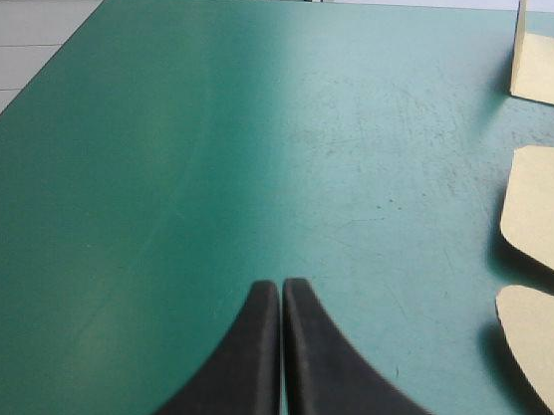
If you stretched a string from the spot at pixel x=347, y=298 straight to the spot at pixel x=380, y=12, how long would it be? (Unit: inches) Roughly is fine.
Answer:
20
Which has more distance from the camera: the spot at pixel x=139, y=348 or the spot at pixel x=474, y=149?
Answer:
spot at pixel x=474, y=149
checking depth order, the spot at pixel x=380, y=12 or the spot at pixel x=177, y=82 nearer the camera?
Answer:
spot at pixel x=177, y=82
